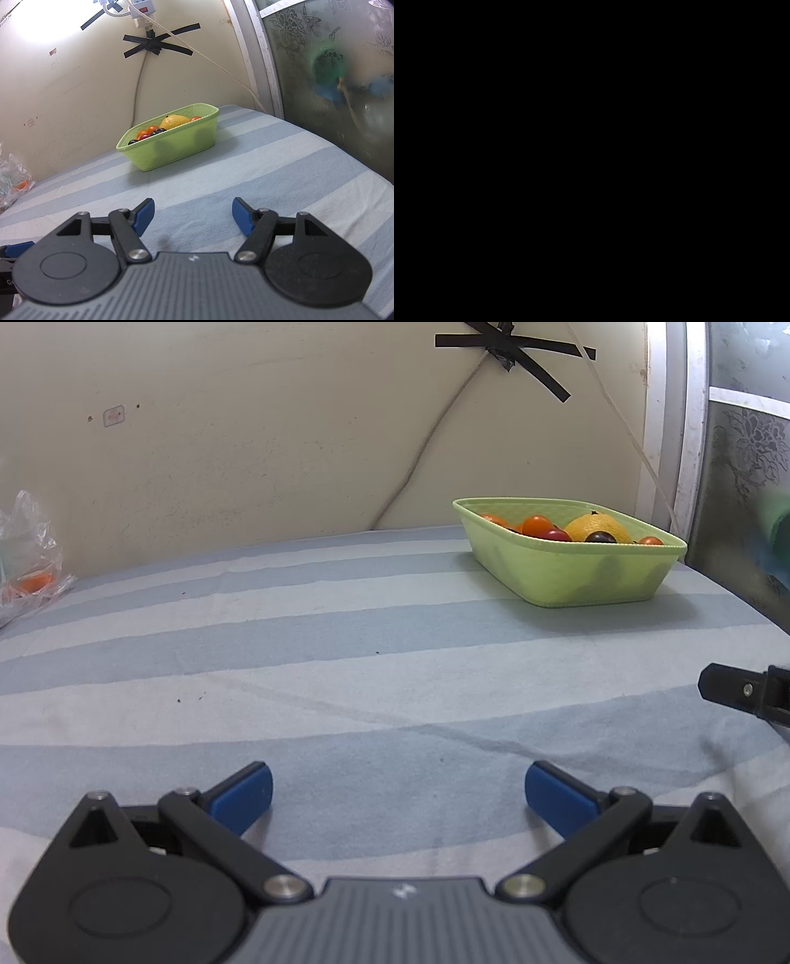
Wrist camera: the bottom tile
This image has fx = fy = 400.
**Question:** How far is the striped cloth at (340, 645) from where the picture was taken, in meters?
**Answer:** approx. 0.242 meters

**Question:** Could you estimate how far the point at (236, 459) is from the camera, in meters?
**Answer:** approx. 0.436 meters

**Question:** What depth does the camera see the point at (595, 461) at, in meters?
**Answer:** approx. 0.503 meters

